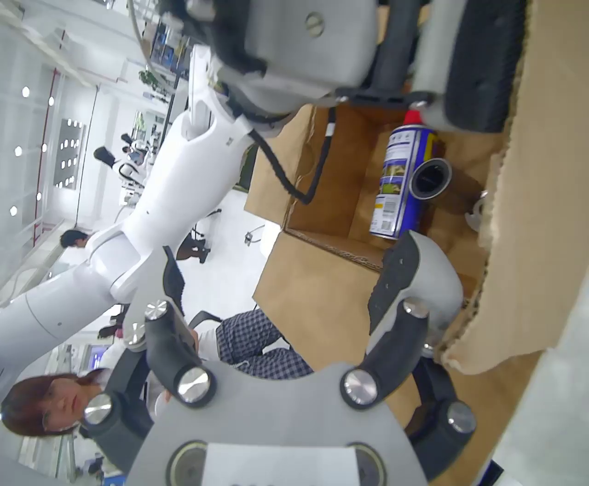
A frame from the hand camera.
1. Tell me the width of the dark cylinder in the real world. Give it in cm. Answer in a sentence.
To fit around the dark cylinder, the fingers should spread 4.6 cm.
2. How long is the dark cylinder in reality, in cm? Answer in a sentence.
The true length of the dark cylinder, not its pixel size, is 8.6 cm.
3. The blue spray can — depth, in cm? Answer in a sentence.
The blue spray can has a depth from the camera of 28.8 cm.
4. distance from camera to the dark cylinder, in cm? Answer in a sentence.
From where the picture was taken, the dark cylinder is about 26.2 cm away.
